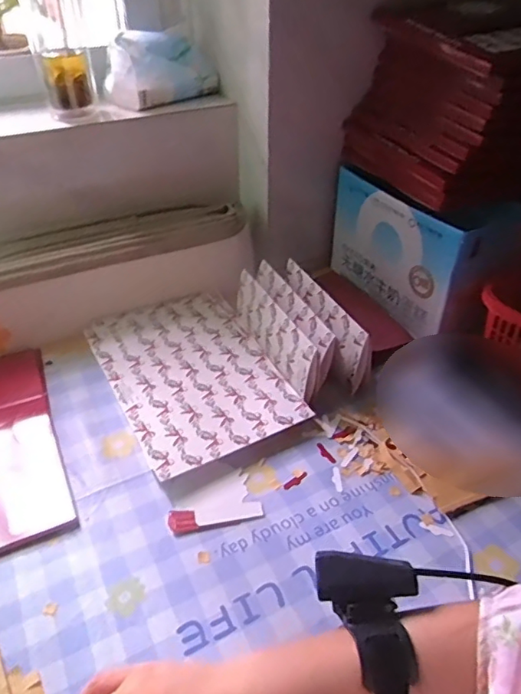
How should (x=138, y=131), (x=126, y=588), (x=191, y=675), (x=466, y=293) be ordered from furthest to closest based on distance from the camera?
(x=138, y=131) → (x=466, y=293) → (x=126, y=588) → (x=191, y=675)

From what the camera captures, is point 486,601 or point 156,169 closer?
point 486,601

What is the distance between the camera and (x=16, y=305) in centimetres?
65.4

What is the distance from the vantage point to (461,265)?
605mm

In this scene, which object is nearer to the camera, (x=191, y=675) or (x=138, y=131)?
(x=191, y=675)

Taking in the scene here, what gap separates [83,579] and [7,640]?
67 mm

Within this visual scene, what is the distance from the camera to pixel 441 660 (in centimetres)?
34.1

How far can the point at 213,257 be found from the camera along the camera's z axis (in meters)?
0.742

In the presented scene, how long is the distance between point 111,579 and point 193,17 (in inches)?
28.39

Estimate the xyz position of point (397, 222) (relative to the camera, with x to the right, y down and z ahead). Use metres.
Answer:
(0.166, -0.151, 0.657)

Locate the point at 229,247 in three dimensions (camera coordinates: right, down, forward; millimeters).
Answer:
(-43, -138, 744)

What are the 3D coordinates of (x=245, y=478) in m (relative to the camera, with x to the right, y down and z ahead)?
(-0.015, 0.128, 0.526)

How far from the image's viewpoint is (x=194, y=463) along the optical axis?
0.518 m

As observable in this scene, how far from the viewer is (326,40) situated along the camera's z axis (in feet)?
2.076

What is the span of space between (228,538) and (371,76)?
0.565m

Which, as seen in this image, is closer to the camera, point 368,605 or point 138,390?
point 368,605

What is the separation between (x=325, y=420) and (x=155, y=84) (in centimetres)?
46.8

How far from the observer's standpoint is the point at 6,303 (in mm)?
646

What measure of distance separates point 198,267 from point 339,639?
19.82 inches

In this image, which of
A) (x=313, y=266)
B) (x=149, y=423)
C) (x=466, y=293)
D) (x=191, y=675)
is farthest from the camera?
(x=313, y=266)

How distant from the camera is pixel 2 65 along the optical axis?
0.732 meters

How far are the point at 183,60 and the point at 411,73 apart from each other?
305mm

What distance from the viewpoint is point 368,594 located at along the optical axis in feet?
1.231
